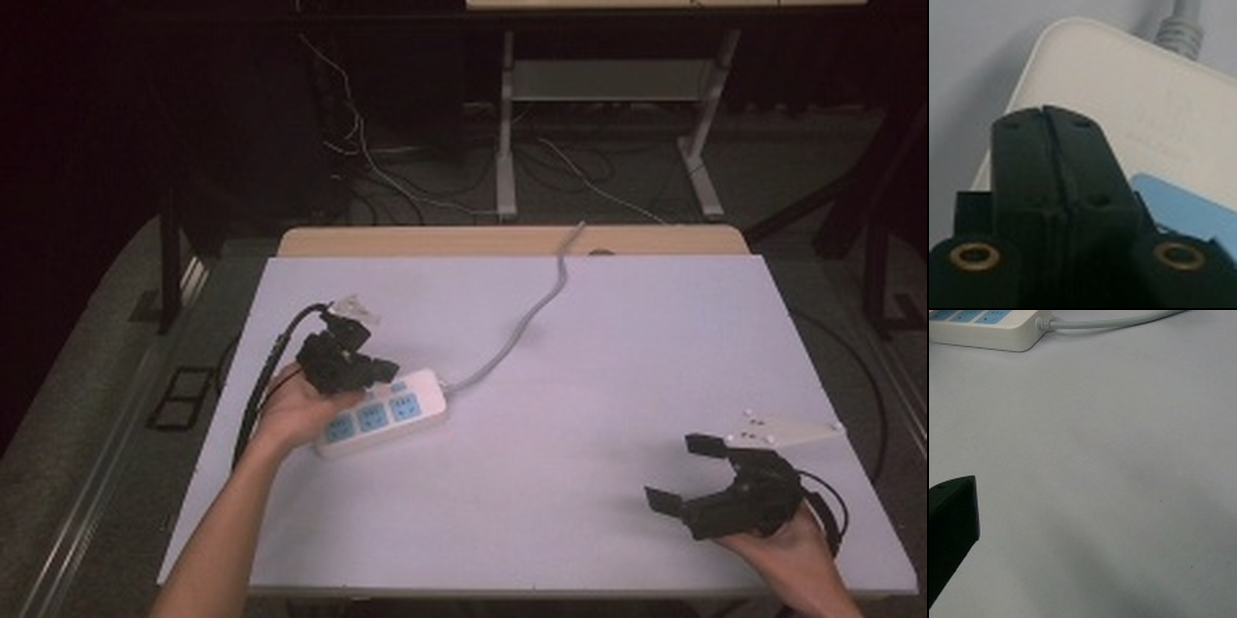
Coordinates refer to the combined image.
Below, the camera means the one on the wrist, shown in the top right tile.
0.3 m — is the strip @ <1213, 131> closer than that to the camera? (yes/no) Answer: yes
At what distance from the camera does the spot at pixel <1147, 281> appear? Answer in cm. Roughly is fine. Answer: Around 7 cm.
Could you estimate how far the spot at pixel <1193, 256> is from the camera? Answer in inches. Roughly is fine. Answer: Somewhere near 3 in.
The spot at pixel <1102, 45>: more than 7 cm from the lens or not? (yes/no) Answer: yes
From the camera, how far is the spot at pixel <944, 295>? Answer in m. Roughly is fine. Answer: 0.06 m or so.
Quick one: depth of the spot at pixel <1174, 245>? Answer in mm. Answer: That's 78 mm.
